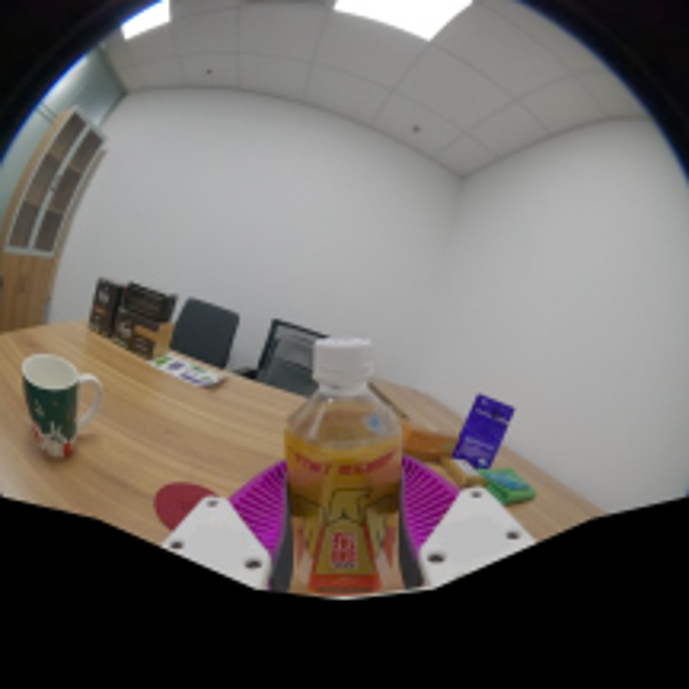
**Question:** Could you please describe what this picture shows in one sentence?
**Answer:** A gripper's wide-angle camera shows a bottle with a white cap in front of a wooden table holding a mug, boxes and other items, with dark chairs and white walls behind.

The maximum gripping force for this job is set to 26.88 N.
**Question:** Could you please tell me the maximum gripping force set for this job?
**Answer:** 26.88 N

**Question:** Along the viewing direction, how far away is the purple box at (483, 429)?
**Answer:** 0.63 m

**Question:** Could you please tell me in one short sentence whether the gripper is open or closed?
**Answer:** The gripper appears to be partly open, with its fingers on either side of a bottle.

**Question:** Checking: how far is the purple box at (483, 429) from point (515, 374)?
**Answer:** 0.72 m

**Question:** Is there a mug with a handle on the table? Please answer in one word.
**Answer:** Yes

